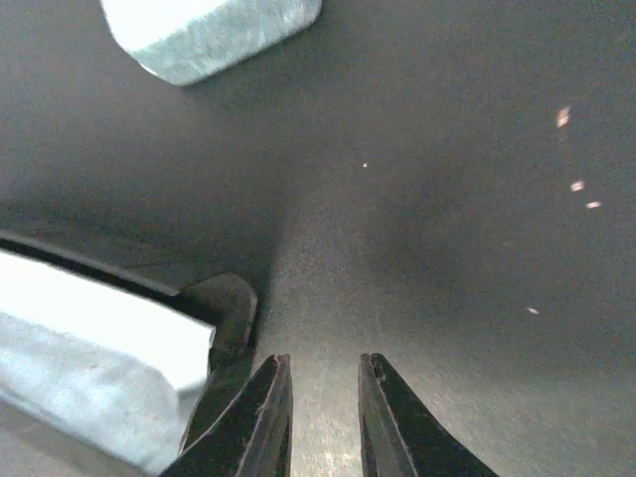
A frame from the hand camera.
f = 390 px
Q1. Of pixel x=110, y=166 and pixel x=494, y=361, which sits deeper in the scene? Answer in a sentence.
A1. In terms of distance to the camera, between pixel x=110, y=166 and pixel x=494, y=361 the larger belongs to pixel x=110, y=166.

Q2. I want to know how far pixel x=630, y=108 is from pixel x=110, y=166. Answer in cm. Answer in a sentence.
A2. The segment joining pixel x=630, y=108 and pixel x=110, y=166 has a length of 17.9 cm.

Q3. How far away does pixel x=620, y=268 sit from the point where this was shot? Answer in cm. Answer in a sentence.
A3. Pixel x=620, y=268 sits 11.0 cm from the camera.

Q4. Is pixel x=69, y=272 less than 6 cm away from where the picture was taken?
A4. nope

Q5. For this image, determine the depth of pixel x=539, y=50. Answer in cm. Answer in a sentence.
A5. Pixel x=539, y=50 has a depth from the camera of 11.5 cm.

